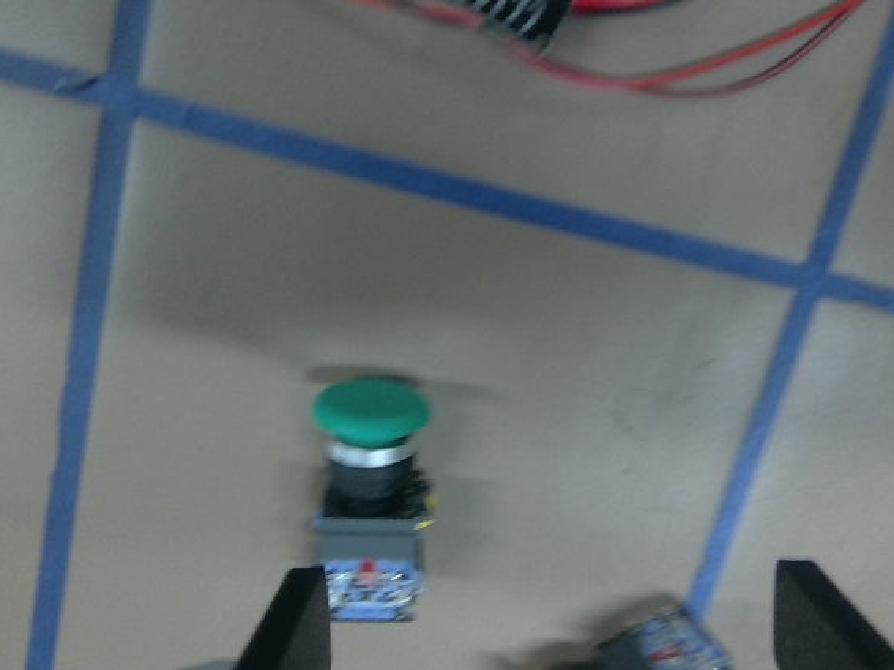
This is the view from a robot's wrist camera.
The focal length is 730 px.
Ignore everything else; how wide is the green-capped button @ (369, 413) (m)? 0.036 m
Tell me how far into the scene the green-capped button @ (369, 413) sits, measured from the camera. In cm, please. 23.1 cm
